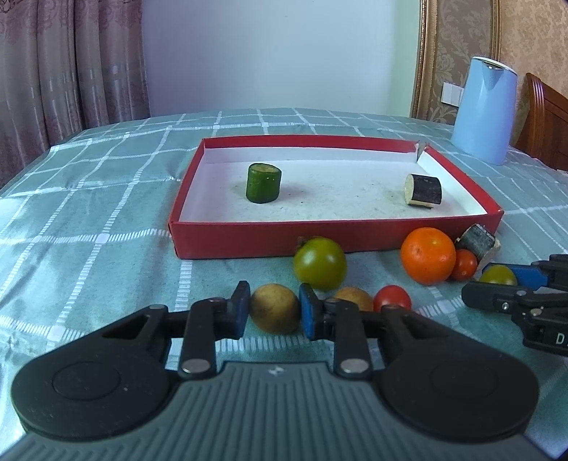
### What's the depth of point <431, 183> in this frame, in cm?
approx. 24.6 centimeters

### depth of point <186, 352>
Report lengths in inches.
approx. 2.6 inches

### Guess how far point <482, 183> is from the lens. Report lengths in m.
approx. 0.342 meters

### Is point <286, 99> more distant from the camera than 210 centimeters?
nope

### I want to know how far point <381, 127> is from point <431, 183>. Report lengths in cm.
approx. 34.6 centimeters

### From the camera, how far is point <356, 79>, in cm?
approx. 97.1 centimeters

